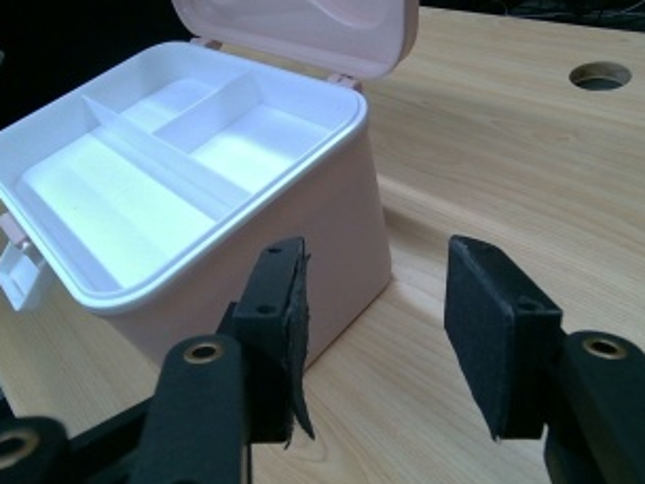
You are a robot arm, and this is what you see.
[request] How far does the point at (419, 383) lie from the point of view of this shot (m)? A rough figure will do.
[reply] 0.25
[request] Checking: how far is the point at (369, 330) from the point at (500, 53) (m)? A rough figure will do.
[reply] 0.35
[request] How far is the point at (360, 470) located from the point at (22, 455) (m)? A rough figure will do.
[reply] 0.20
